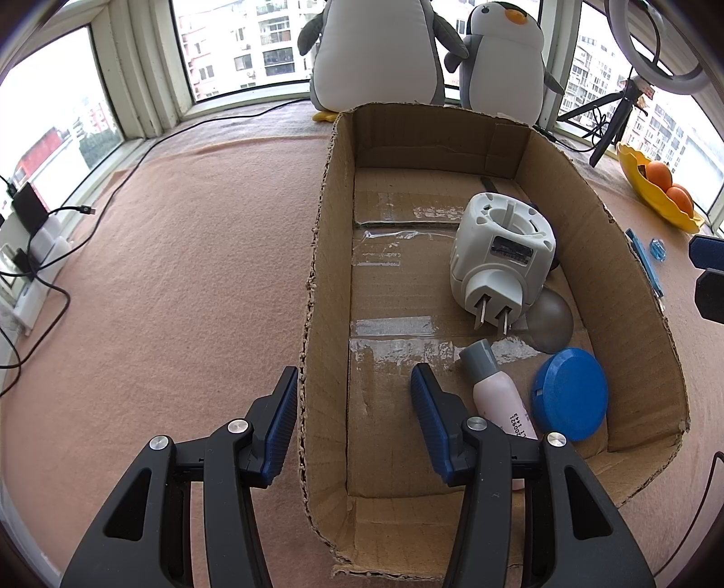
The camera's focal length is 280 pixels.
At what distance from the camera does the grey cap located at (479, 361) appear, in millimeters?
113 mm.
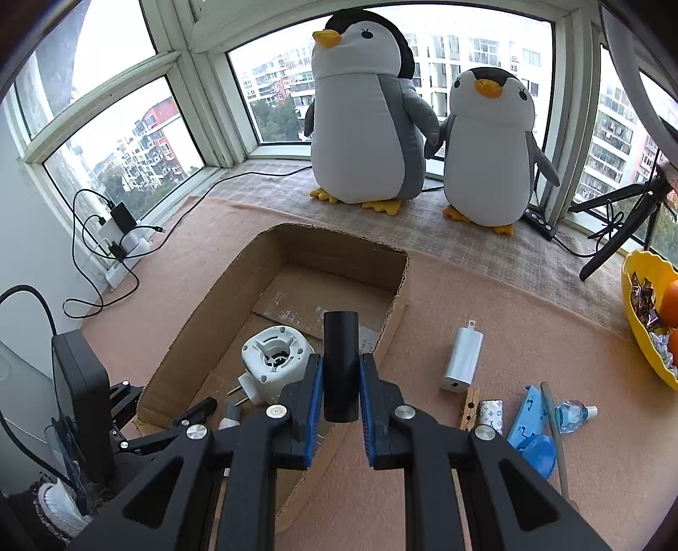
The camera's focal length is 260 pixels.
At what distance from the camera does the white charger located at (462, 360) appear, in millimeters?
187 mm.
